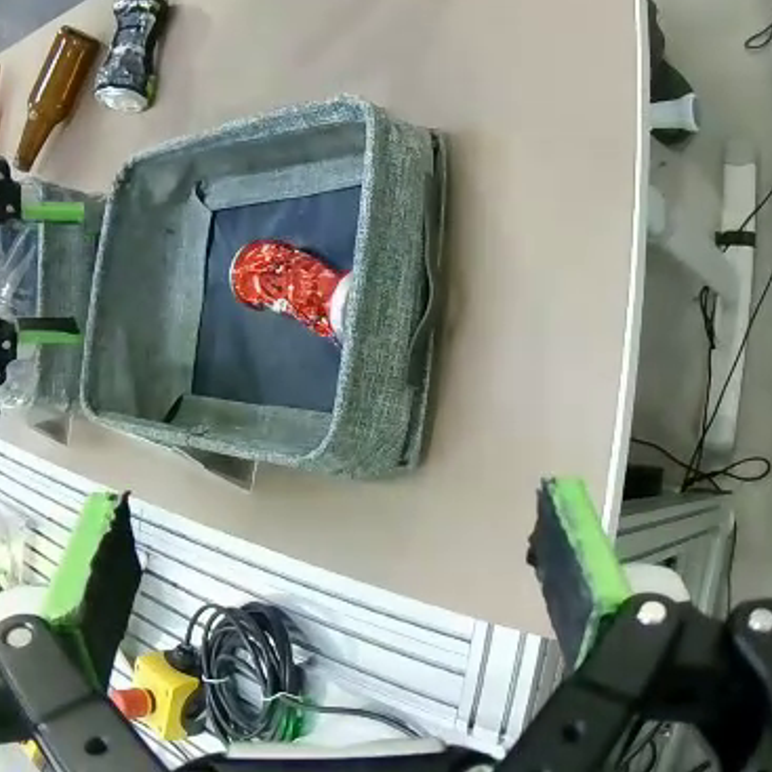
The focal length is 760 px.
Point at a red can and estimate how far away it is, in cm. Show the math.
Pixel: (280, 278)
Endpoints: (281, 312), (305, 254)
Size in pixels = sqrt((305 - 281)**2 + (312 - 254)**2) = 63 px
Real size ~ 4.3 cm
Depth = focal length * real size / size in pixels = 760 * 4.3 / 63 = 51.9 cm
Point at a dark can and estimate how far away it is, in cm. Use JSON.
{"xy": [125, 80], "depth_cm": 74.7}
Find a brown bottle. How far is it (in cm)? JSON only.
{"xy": [74, 49], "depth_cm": 88.8}
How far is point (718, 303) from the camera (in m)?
1.118
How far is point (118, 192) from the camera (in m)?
0.620
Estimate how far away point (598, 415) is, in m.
0.391
